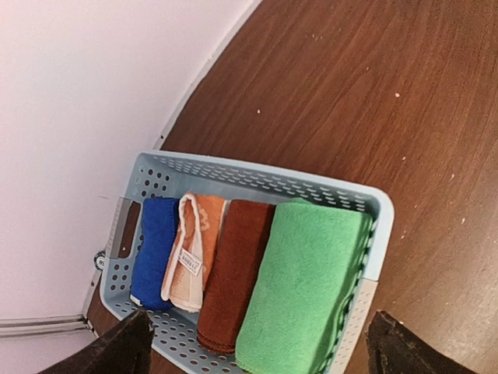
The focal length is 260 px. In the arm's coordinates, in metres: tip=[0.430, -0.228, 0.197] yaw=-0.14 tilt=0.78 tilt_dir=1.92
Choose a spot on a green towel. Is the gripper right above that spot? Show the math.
Green towel: at (310, 268)
Going straight down, the gripper lands at: (317, 294)
Error right in the picture ≈ -0.005 m
Error up in the picture ≈ 0.021 m
Picture right, in the arm's axes = (cos(yaw), sin(yaw)) = (cos(-0.14), sin(-0.14)) = (0.990, -0.140)
Picture up, in the arm's axes = (-sin(yaw), cos(yaw)) = (0.140, 0.990)
Move = error right · picture right + error up · picture up = -0.005 · (0.990, -0.140) + 0.021 · (0.140, 0.990) = (-0.002, 0.021) m
New position = tip + move = (0.430, -0.228) + (-0.002, 0.021) = (0.428, -0.207) m
Length of the move = √((-0.002)² + 0.021²) = 0.021 m
Lined up (within 0.02 m)? 0.021 ≥ 0.02, so no
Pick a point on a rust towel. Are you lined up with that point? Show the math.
Rust towel: at (247, 221)
Going straight down, the gripper lands at: (317, 294)
Error right in the picture ≈ -0.069 m
Error up in the picture ≈ 0.064 m
Picture right, in the arm's axes = (cos(yaw), sin(yaw)) = (cos(-0.14), sin(-0.14)) = (0.990, -0.140)
Picture up, in the arm's axes = (-sin(yaw), cos(yaw)) = (0.140, 0.990)
Move = error right · picture right + error up · picture up = -0.069 · (0.990, -0.140) + 0.064 · (0.140, 0.990) = (-0.059, 0.073) m
New position = tip + move = (0.430, -0.228) + (-0.059, 0.073) = (0.371, -0.155) m
Length of the move = √((-0.059)² + 0.073²) = 0.094 m
Lined up (within 0.02 m)? 0.094 ≥ 0.02, so no
